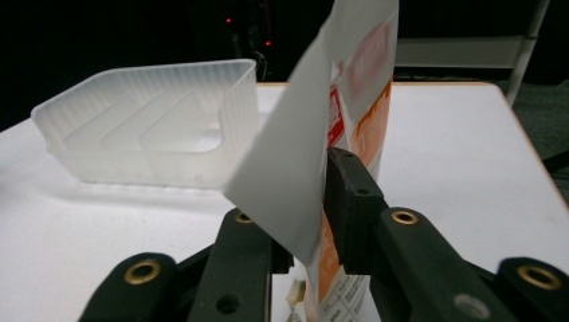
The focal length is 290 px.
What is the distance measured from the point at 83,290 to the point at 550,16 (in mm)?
1793

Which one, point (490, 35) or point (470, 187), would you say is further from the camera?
point (490, 35)

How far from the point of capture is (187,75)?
379 mm

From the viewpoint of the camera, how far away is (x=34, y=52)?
98.8cm

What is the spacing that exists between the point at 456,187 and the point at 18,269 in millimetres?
401

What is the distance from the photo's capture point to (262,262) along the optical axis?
0.060 metres

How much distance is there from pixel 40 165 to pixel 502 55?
1749mm

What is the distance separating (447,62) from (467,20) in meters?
0.196

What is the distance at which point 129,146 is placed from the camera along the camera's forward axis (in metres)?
0.330

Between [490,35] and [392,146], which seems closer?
[392,146]

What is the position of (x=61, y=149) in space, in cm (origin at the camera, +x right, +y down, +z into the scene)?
(-25.6, -1.3, 33.2)

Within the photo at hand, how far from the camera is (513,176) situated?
0.266 m

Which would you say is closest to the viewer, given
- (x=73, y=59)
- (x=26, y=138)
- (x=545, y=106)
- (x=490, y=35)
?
(x=26, y=138)

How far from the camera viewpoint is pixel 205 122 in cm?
40.6

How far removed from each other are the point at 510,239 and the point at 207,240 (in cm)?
23.9

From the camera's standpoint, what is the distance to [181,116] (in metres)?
0.354

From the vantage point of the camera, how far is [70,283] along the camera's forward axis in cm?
23.8

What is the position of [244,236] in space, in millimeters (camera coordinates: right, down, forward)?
(-9, 18, 69)

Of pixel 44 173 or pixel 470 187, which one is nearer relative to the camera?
pixel 470 187

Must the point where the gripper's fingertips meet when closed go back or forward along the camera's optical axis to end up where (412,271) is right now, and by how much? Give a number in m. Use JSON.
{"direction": "back", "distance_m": 0.058}

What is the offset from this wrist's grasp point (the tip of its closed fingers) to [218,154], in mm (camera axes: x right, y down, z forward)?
(-71, -12, 163)

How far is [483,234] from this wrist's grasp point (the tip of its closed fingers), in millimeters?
188

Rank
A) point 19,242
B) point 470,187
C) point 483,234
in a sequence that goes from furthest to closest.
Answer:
point 19,242 > point 470,187 > point 483,234

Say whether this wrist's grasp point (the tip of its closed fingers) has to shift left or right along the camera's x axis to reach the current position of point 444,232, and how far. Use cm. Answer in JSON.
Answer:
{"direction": "right", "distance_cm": 11.7}

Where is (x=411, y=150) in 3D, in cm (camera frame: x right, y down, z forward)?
(13.8, -1.1, 31.5)

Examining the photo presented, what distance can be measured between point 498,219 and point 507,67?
1.547 m

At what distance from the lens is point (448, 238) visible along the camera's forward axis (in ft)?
0.733
